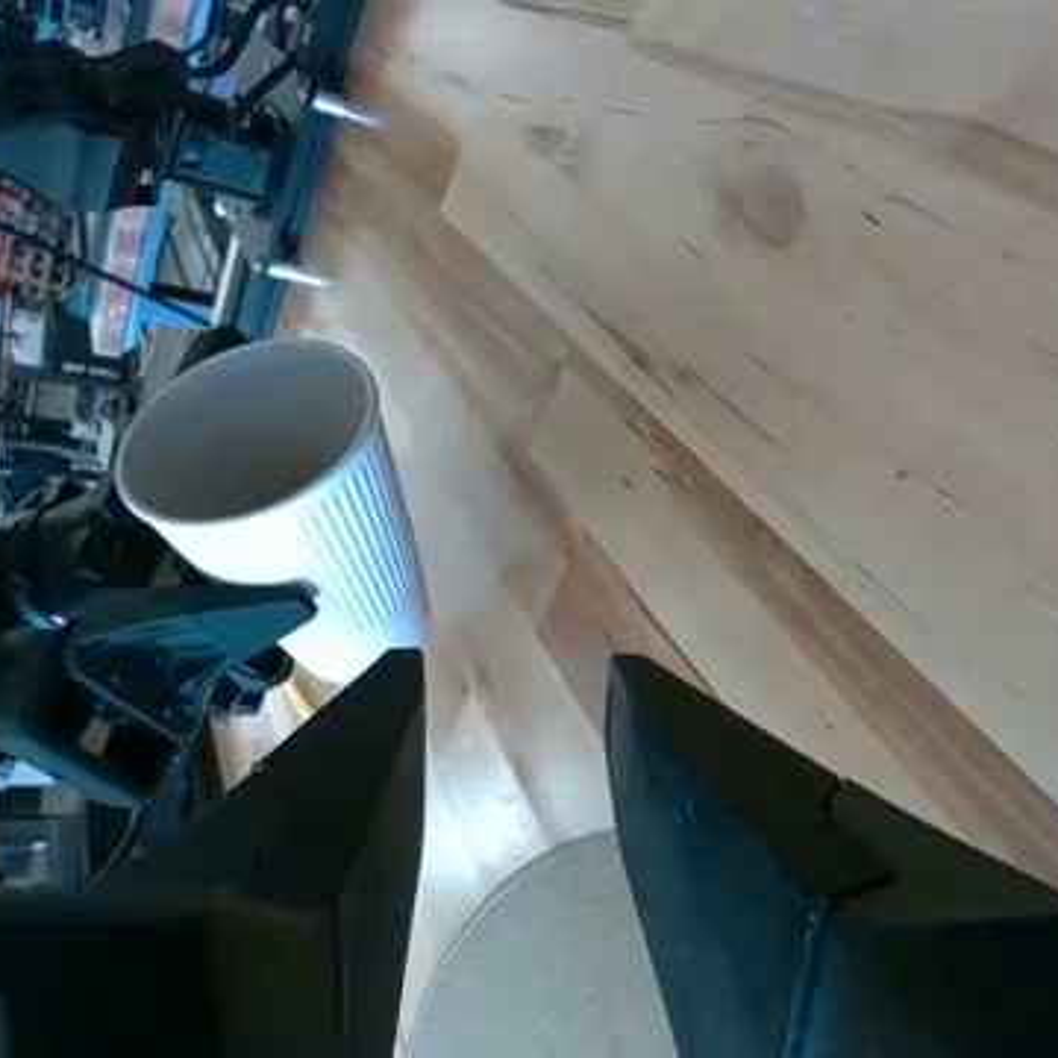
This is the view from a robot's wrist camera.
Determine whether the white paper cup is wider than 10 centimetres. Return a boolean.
False
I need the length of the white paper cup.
Approximately 11.1 centimetres.
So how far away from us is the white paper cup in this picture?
Approximately 32.9 centimetres.
